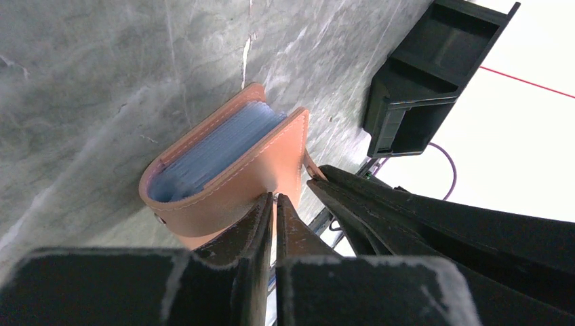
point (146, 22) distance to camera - 8.2 centimeters
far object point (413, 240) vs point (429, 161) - Point (429, 161)
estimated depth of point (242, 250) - 7.9 centimeters
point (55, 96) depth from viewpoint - 7.4 centimeters
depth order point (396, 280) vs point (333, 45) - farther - Point (333, 45)
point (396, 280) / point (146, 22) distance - 9.0 centimeters
